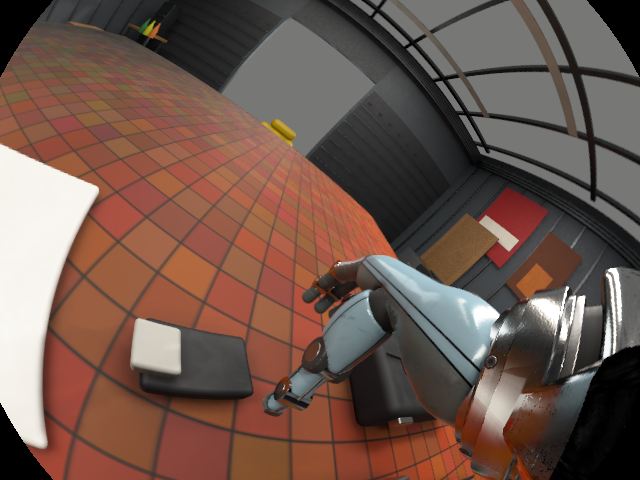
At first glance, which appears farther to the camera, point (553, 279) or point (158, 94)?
point (553, 279)

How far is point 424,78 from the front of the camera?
3.466 metres

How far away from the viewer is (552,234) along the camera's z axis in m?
2.139

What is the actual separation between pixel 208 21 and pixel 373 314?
6077 millimetres

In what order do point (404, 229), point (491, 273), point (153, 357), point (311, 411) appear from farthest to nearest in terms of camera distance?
point (404, 229), point (491, 273), point (311, 411), point (153, 357)

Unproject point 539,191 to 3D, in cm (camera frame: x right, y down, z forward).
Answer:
(431.2, -95.3, 259.4)

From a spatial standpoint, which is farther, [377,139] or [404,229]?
[404,229]

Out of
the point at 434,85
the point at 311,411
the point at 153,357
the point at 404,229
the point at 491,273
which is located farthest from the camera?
the point at 404,229

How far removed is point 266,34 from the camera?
3003 millimetres

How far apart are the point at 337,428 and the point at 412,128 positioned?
213.03 inches

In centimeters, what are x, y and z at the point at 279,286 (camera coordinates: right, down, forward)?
(-8.3, 9.5, 42.9)

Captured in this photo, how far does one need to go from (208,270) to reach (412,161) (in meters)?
5.349

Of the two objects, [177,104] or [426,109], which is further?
[426,109]

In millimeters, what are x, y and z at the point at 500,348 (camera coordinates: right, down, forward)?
(46, 28, 36)

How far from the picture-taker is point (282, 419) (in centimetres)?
21.5

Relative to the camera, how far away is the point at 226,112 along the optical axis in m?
1.209

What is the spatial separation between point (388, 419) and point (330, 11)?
578.2cm

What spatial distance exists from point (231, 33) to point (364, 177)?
184.00 inches

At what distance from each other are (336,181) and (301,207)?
4.214 metres

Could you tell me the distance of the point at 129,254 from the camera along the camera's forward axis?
219 mm

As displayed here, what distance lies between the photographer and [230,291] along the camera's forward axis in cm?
32.6

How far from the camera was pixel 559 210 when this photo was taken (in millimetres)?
2150

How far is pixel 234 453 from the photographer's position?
5.52 inches
